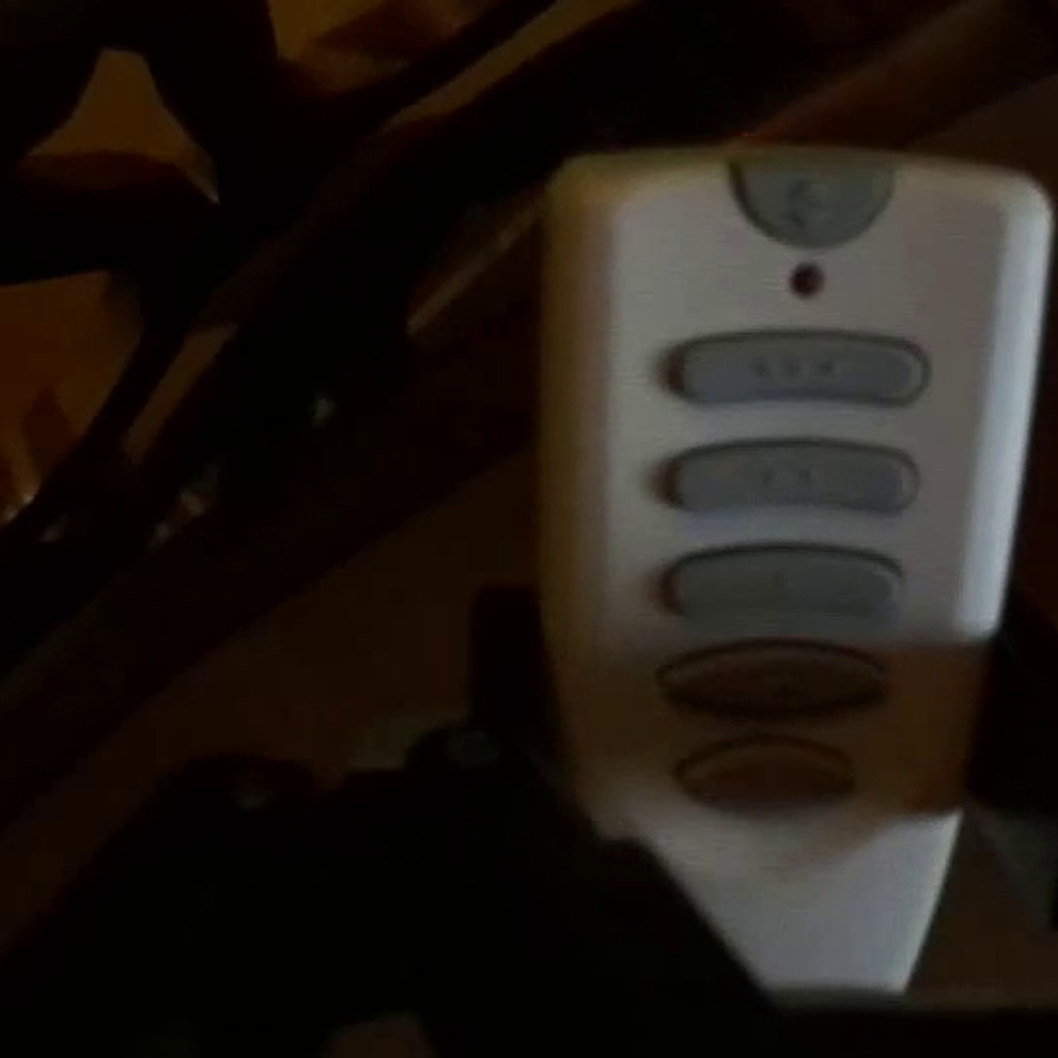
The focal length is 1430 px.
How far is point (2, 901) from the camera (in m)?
0.266
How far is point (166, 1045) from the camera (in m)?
0.093
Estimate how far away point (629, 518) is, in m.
0.148
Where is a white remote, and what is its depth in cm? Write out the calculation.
Pixel: (790, 288)
Edges: (543, 540), (1003, 592)
Size in the image = sqrt((1003 - 543)^2 + (592 - 540)^2) = 463 px
Physical size ≈ 4.9 cm
Depth = focal length * physical size / size in the image = 1430 * 4.9 / 463 = 15.1 cm
